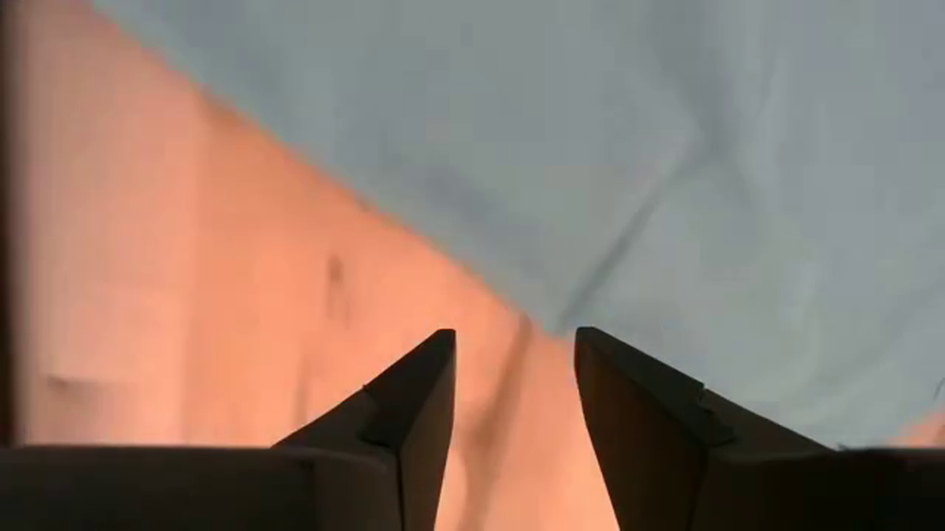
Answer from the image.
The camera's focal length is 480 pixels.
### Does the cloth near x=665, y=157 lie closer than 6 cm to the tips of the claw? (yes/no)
no

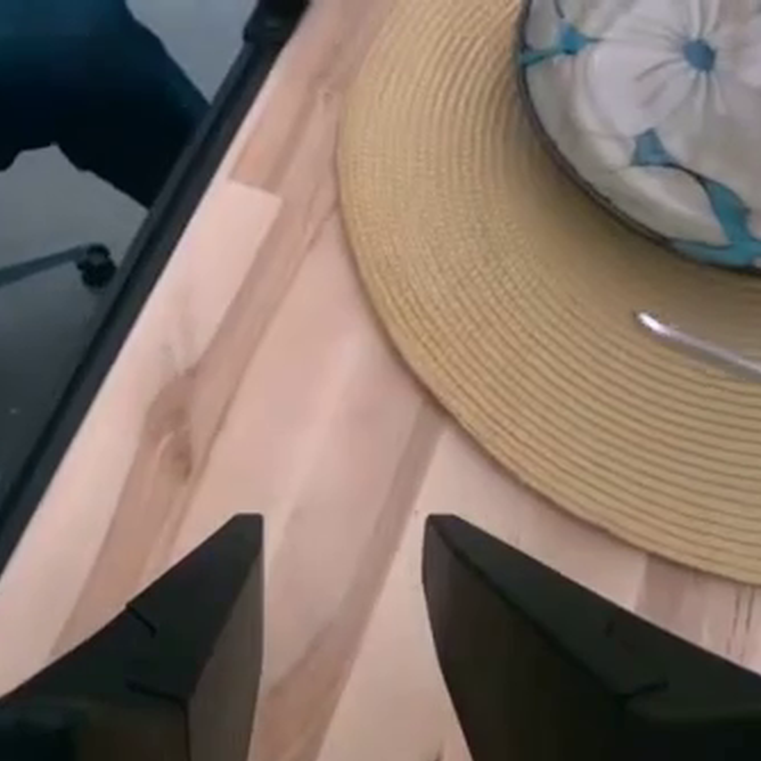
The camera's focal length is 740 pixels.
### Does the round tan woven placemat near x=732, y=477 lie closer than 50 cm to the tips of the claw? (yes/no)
yes

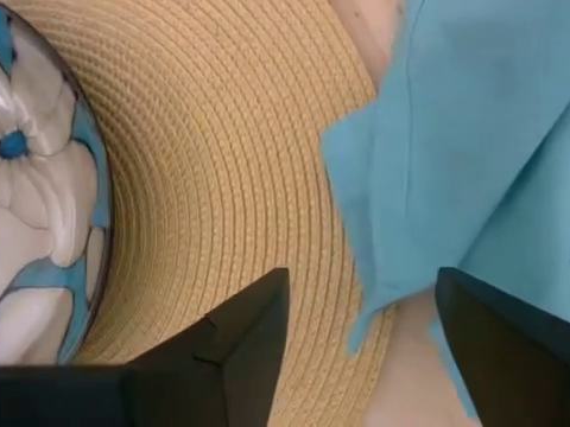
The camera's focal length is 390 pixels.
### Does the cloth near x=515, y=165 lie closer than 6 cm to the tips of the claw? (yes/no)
no

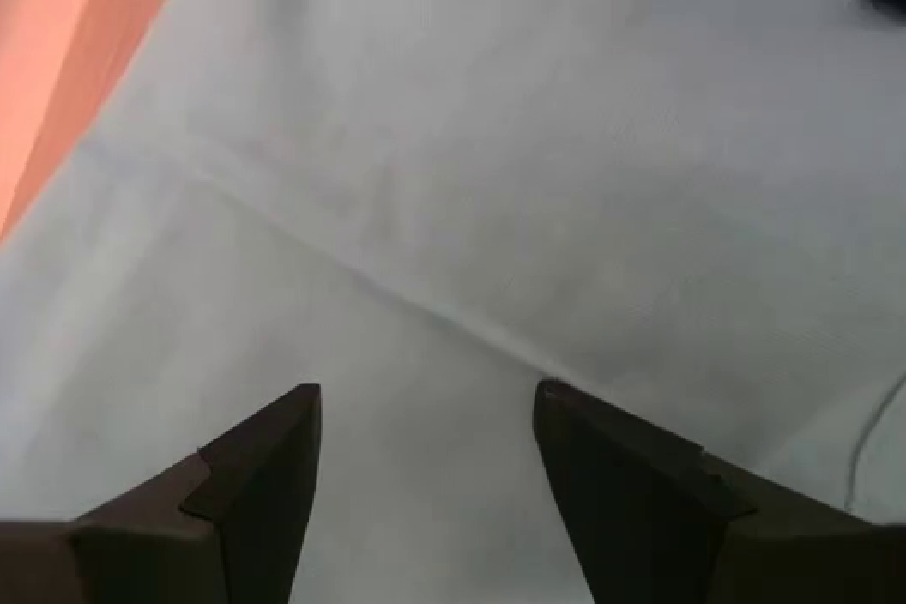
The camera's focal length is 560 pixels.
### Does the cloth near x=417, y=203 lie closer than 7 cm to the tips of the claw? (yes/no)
yes

